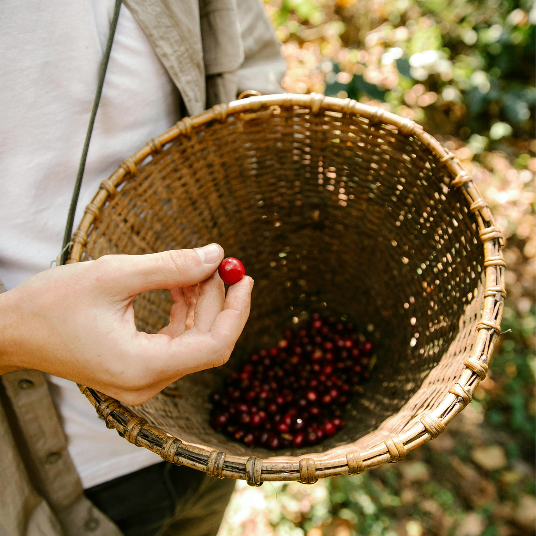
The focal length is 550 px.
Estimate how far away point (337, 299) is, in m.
0.531
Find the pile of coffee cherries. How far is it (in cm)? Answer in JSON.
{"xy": [294, 386], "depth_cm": 49.8}
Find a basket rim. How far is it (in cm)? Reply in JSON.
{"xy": [353, 458], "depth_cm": 29.7}
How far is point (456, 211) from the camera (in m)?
0.379
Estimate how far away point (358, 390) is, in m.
0.486
